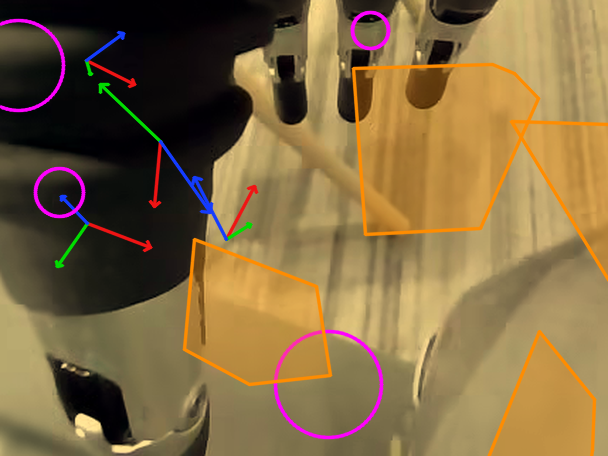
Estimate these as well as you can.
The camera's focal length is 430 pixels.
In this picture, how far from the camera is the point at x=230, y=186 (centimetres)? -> Its depth is about 95.5 cm.
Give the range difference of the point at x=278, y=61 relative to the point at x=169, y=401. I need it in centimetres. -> The point at x=278, y=61 sits 8.4 cm further back.
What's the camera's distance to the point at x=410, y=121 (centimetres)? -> 79.6 cm, roughly.
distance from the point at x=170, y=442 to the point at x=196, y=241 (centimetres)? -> It's about 3.8 cm.
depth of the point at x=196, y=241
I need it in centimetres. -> It's 6.9 cm away.
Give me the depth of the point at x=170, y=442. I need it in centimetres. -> 7.9 cm, roughly.
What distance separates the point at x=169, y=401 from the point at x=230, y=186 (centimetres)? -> Looks like 90.0 cm.
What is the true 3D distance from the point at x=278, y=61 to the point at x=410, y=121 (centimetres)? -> Close to 68.4 cm.
